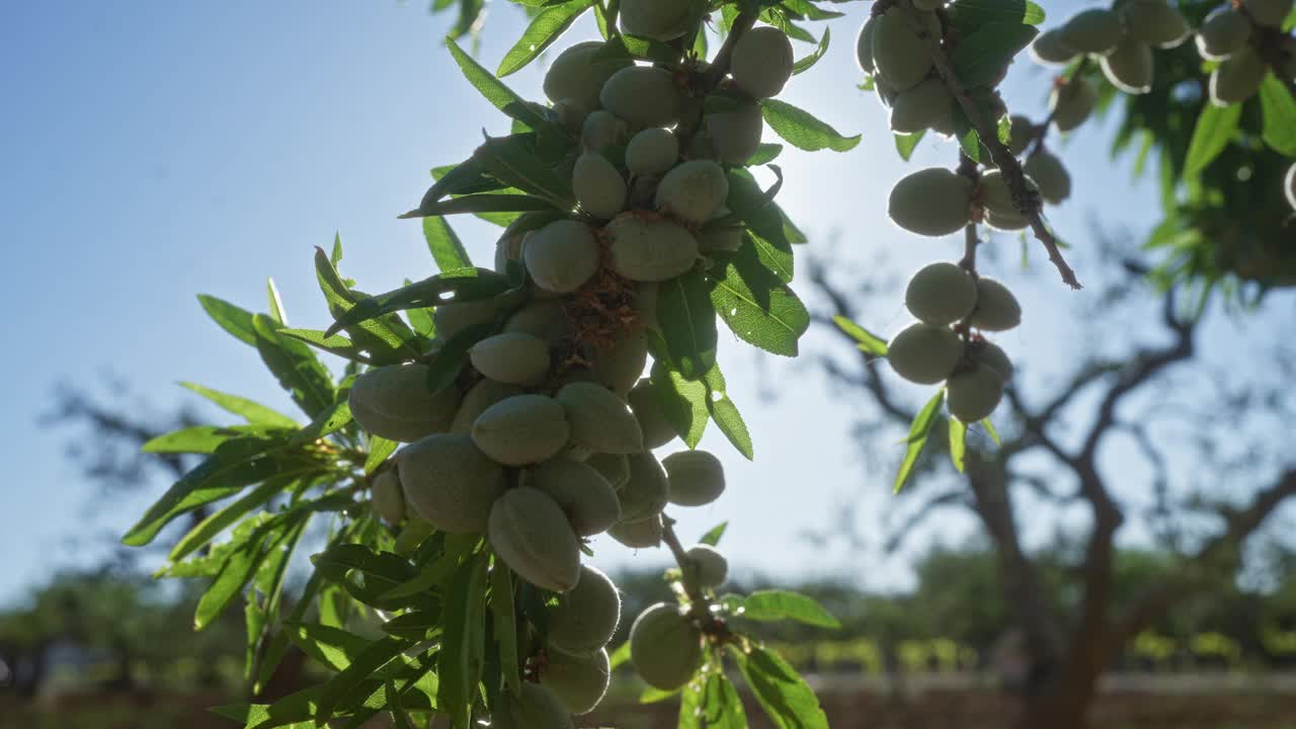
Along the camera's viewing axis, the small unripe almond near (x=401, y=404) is 36 cm out.
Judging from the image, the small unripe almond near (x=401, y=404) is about 3 cm long.
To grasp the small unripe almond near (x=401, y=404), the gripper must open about 2 cm.
